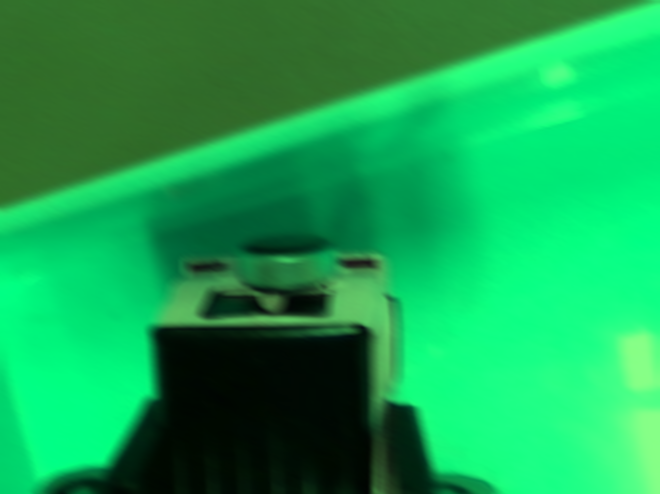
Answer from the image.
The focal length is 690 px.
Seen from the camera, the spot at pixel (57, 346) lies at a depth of 230 millimeters.
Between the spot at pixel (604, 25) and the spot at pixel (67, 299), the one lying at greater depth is the spot at pixel (67, 299).
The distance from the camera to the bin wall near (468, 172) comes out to 199 millimeters.
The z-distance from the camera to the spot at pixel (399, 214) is 204 millimeters.
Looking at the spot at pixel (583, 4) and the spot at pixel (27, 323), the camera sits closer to the spot at pixel (583, 4).
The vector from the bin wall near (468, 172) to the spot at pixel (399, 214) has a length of 24 millimeters.
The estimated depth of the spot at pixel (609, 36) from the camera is 185 millimeters.
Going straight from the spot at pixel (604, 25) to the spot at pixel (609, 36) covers 4 millimeters.
